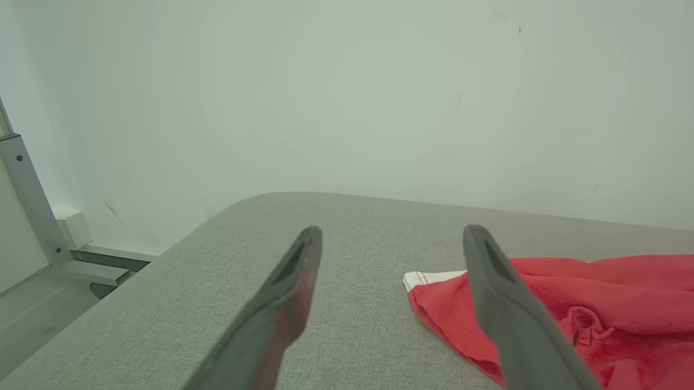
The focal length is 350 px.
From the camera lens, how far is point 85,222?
930 mm

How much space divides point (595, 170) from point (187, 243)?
0.65 m

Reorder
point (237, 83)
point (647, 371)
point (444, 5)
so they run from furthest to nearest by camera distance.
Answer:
point (237, 83), point (444, 5), point (647, 371)

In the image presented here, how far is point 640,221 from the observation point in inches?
22.62

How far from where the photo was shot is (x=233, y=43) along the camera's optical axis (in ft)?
2.20

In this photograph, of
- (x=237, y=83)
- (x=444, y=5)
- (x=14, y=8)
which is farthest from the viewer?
(x=14, y=8)

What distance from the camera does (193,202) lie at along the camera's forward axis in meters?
0.81

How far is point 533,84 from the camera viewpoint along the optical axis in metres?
0.56

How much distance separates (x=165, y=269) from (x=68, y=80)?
651mm

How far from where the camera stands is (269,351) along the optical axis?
0.07 m

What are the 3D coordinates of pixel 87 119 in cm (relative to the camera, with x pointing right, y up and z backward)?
(-56.2, 16.2, -81.5)

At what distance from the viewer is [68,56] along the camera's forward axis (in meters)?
0.77

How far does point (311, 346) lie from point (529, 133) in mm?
522

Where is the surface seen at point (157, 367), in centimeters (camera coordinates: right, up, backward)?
(-13.9, -12.7, -25.6)

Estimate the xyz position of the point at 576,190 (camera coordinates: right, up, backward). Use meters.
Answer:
(0.419, 0.011, -0.590)

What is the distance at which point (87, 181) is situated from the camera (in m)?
0.88

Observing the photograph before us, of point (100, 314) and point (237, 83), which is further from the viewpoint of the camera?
point (237, 83)

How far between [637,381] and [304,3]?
0.66 meters

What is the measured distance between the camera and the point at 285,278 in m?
0.09

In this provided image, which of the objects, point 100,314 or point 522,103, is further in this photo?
point 522,103

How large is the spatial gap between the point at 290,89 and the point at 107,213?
58.4 cm

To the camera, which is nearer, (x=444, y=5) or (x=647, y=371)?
(x=647, y=371)

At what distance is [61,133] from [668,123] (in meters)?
1.22
